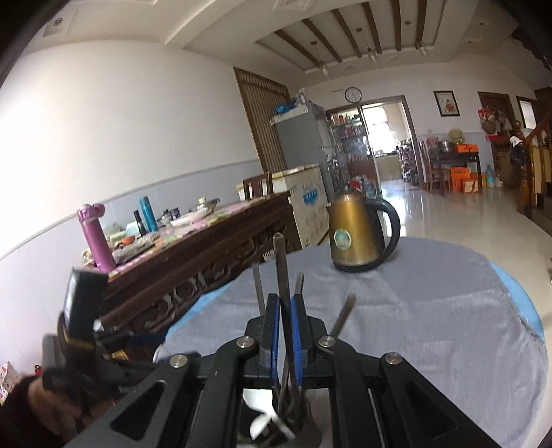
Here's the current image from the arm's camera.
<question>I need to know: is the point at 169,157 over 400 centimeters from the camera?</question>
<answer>no</answer>
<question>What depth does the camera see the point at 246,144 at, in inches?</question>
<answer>It's roughly 100.4 inches from the lens.</answer>
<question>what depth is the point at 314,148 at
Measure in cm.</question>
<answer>292.9 centimeters, roughly.</answer>
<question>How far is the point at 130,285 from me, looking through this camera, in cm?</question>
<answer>It's roughly 44.6 centimeters from the lens.</answer>
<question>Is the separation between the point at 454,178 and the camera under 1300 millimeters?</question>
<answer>no</answer>
